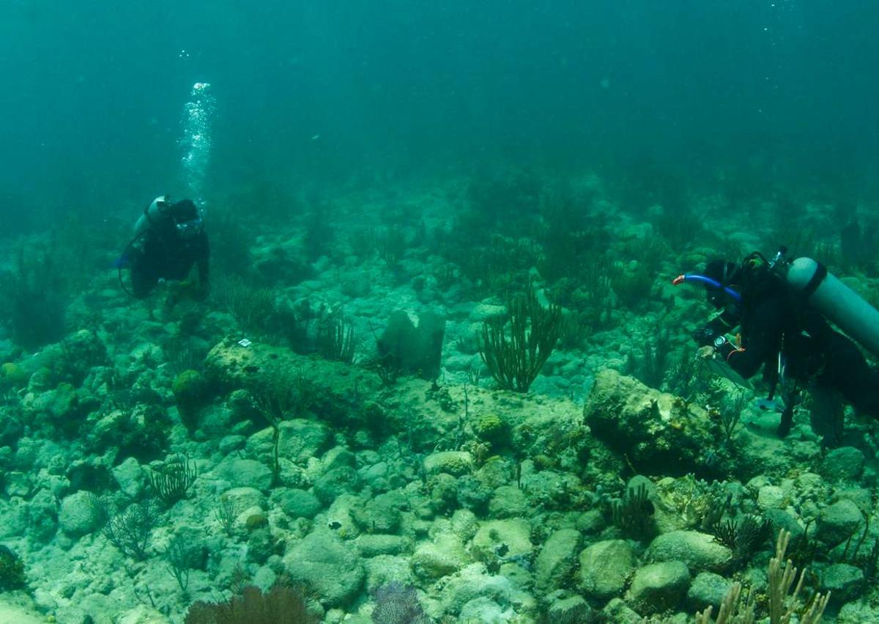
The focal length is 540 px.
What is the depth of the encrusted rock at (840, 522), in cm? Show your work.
Edges: (816, 535), (862, 512)
Actual size ≈ 31.6 cm
Size in pixels = √((862 − 816)² + (535 − 512)²) = 51 px
Depth = focal length × actual size ÷ size in pixels = 540 × 31.6 ÷ 51 = 334.6 cm
